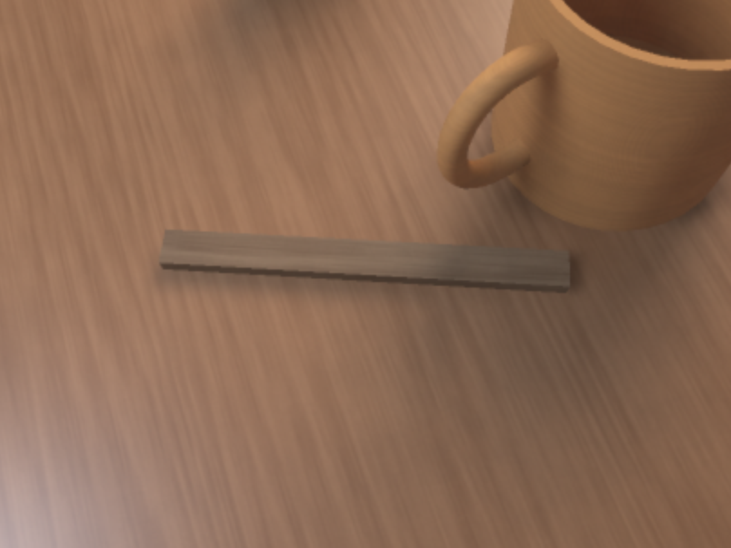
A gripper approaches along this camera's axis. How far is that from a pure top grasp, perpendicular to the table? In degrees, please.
24°.

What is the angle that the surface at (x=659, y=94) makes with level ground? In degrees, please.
90°.

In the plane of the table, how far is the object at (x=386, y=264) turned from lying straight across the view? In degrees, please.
5°.

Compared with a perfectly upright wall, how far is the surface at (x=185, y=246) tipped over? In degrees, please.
90°.

